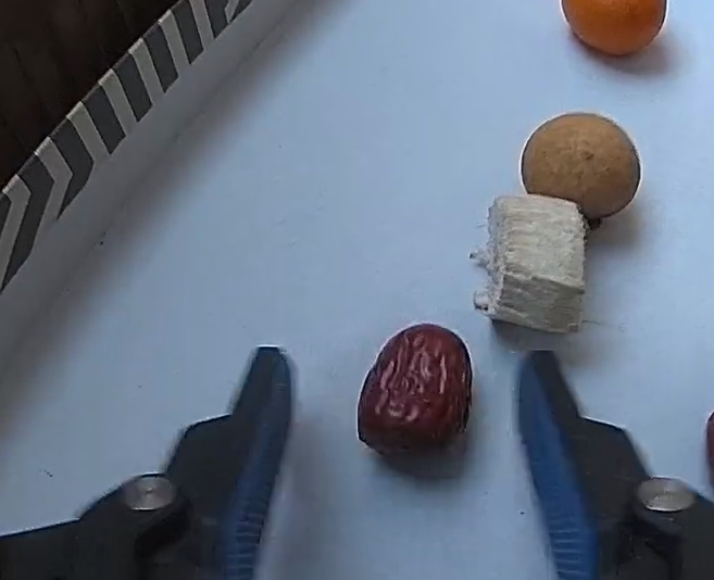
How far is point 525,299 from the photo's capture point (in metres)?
0.128

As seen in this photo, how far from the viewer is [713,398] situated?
0.136 metres

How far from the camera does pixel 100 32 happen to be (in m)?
0.294

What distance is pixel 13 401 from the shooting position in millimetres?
141

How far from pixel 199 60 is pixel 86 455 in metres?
0.101

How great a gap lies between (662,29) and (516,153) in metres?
0.078

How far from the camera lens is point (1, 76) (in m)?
0.247

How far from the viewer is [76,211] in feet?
0.477

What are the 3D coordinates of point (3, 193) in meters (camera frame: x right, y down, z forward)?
(-0.072, -0.018, 0.122)

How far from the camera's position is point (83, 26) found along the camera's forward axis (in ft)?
0.924

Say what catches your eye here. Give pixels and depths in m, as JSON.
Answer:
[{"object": "oranges", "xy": [614, 2], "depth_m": 0.164}, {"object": "tray", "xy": [150, 89], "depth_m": 0.151}]

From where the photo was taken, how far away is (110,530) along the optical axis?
7.7 cm

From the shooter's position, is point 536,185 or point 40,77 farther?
point 40,77

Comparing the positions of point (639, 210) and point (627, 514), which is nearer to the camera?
point (627, 514)

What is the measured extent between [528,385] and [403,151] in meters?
0.077

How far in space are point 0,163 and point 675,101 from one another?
0.271 metres

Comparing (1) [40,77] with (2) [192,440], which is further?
(1) [40,77]

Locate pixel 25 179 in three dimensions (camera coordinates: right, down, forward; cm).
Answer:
(-6.9, -2.1, 12.6)
